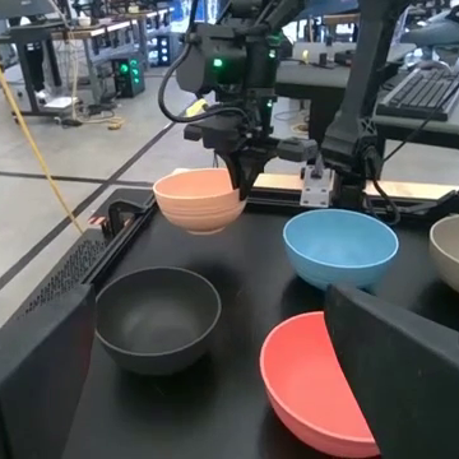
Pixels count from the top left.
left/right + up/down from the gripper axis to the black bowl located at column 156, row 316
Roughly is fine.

4cm to the left; 23cm down

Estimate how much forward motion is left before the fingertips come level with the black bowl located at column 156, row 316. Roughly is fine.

37cm

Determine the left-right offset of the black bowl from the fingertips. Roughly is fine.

4cm to the left

